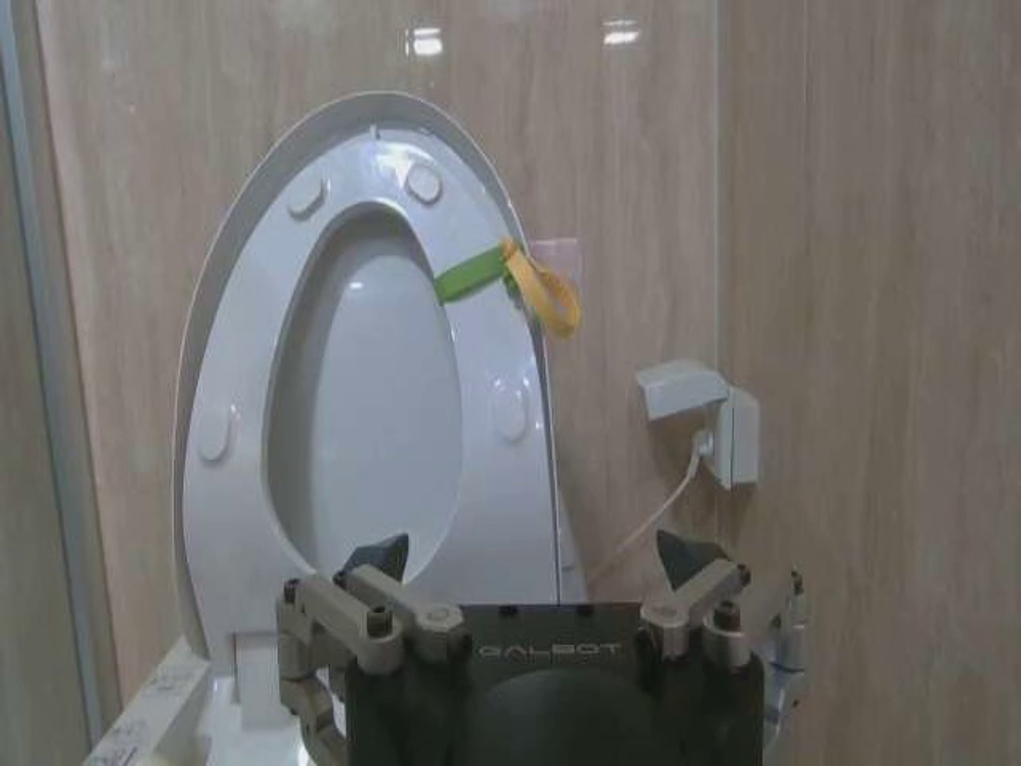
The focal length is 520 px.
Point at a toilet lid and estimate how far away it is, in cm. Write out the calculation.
Pixel: (356, 410)
Edges: (178, 385), (543, 357)
Size in pixels = √((543 - 178)² + (385 - 357)²) = 366 px
Physical size ≈ 38.5 cm
Depth = focal length · physical size / size in pixels = 520 · 38.5 / 366 = 54.7 cm
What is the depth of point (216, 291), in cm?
56.9
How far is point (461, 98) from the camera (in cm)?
83.7
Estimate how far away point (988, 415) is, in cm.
36.8
